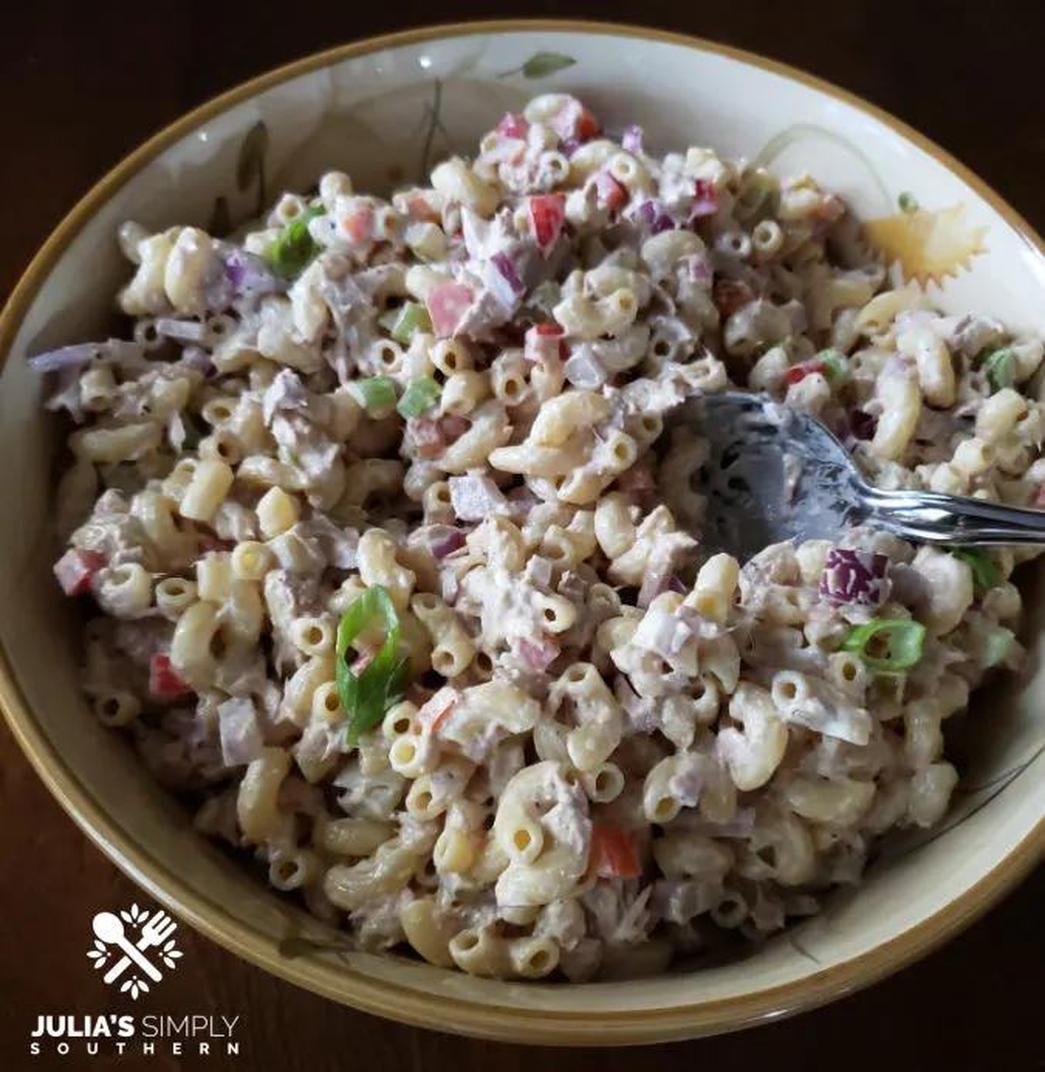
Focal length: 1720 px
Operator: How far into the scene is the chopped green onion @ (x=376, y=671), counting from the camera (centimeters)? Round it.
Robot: The camera is 39 centimeters from the chopped green onion @ (x=376, y=671).
